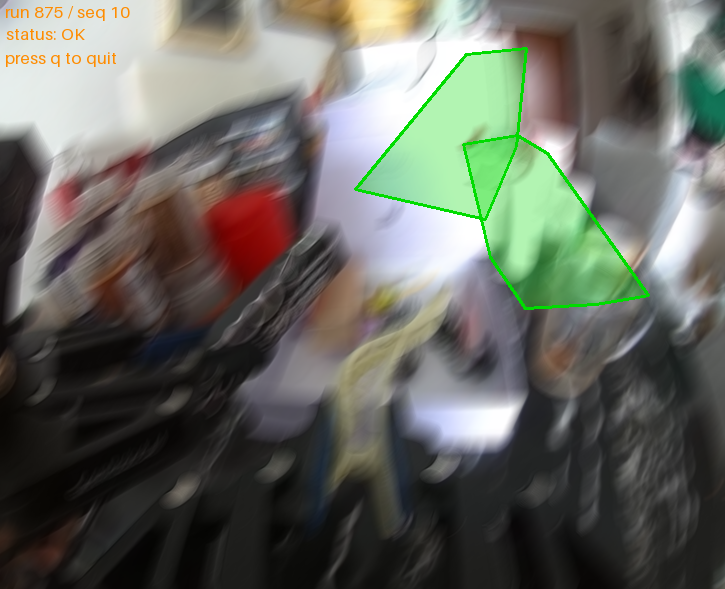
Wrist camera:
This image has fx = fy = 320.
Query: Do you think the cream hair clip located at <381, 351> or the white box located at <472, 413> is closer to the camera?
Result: the cream hair clip
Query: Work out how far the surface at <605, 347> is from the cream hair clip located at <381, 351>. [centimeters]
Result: around 19.8cm
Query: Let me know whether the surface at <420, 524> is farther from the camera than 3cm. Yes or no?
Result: yes
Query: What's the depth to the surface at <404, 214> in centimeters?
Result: around 39.2cm
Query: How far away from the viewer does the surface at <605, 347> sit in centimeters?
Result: around 19.6cm
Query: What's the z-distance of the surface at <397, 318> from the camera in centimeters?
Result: around 32.3cm
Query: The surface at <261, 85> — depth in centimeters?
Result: around 58.9cm
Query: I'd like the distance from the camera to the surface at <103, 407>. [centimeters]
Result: around 7.0cm
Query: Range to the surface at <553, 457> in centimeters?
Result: around 19.7cm
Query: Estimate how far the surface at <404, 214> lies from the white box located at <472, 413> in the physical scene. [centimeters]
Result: around 26.6cm
